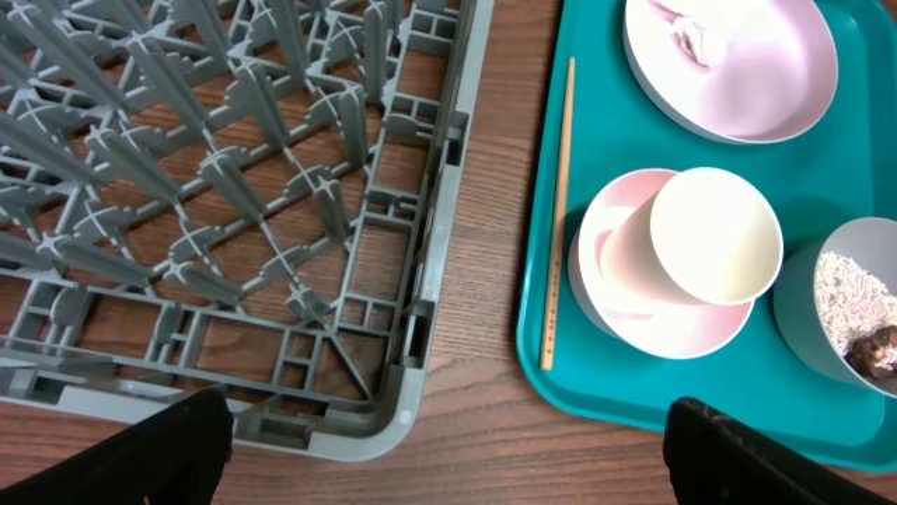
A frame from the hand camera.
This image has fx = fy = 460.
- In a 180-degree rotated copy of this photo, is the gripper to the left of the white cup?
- No.
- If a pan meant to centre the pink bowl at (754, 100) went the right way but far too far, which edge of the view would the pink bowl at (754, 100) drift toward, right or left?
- Left.
